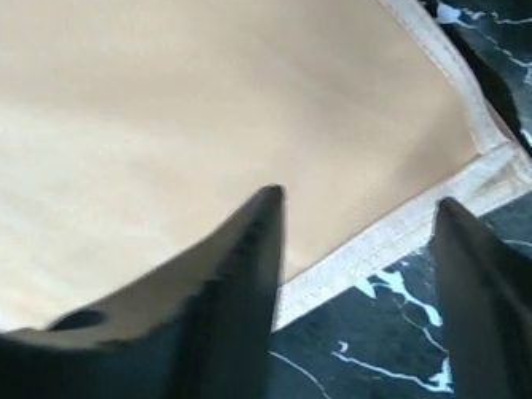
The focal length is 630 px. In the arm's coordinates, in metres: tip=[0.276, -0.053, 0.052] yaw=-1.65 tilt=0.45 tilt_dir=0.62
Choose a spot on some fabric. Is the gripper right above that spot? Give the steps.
Fabric: at (118, 27)
Spot straight below the gripper: (394, 125)
Gap right in the picture ≈ -0.089 m
Gap up in the picture ≈ 0.021 m
Picture right, in the arm's axes = (cos(yaw), sin(yaw)) = (cos(-1.65), sin(-1.65)) = (-0.079, -0.997)
Picture up, in the arm's axes = (-sin(yaw), cos(yaw)) = (0.997, -0.079)
Move = gap right × picture right + gap up × picture up = -0.089 × (-0.079, -0.997) + 0.021 × (0.997, -0.079) = (0.028, 0.087) m
New position = tip + move = (0.276, -0.053) + (0.028, 0.087) = (0.304, 0.034) m
Length of the move = √(0.028² + 0.087²) = 0.091 m
Lined up (within 0.02 m)? 0.091 ≥ 0.02, so no
